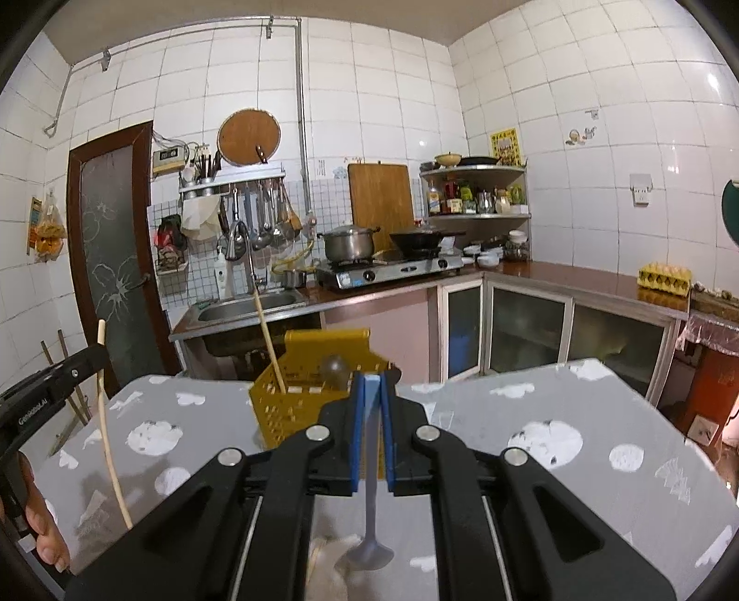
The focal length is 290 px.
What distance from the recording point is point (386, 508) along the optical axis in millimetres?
249

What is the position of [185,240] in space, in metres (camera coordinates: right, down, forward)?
(-0.958, -0.313, 1.244)

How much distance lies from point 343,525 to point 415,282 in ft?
3.87

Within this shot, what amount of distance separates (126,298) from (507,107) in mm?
2797

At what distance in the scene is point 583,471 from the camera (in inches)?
8.86

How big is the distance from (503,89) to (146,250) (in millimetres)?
2581

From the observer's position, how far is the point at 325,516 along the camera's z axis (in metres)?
0.24

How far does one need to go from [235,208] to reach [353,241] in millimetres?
670

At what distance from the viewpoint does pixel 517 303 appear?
4.369 ft

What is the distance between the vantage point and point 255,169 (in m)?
1.37

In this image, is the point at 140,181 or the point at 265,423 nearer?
the point at 265,423

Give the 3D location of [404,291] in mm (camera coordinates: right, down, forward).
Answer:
(154, -40, 1268)

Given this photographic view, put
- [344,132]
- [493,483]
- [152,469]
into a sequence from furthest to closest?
[344,132]
[152,469]
[493,483]

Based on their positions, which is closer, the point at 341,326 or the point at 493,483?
the point at 493,483

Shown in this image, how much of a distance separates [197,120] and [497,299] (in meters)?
2.00

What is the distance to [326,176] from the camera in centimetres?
159.5

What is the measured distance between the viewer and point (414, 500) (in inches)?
10.04

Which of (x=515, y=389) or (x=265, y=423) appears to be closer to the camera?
(x=265, y=423)

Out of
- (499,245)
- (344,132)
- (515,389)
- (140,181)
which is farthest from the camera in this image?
(499,245)

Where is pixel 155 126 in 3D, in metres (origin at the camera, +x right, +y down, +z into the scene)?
(-1.241, -1.016, 1.071)

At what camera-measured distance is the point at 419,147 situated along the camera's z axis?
1829 millimetres

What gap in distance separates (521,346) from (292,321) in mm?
1168

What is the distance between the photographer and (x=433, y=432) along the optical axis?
0.255 ft
